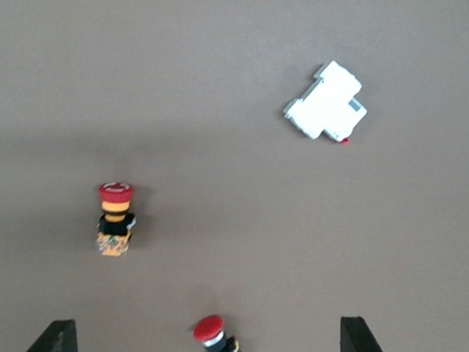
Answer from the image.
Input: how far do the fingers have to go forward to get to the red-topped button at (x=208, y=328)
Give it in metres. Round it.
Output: about 0.34 m
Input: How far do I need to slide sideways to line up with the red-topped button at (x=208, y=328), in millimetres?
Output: 21 mm left
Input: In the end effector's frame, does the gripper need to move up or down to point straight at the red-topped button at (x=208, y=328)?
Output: down
